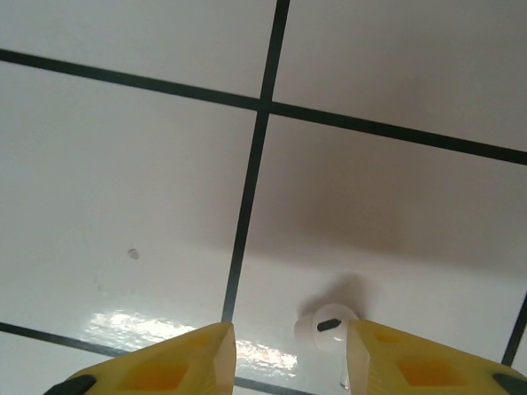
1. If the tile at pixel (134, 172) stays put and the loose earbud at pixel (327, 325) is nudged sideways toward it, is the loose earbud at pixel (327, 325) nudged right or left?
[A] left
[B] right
[A] left
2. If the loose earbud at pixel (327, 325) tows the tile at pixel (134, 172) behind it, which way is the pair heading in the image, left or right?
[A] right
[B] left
[A] right
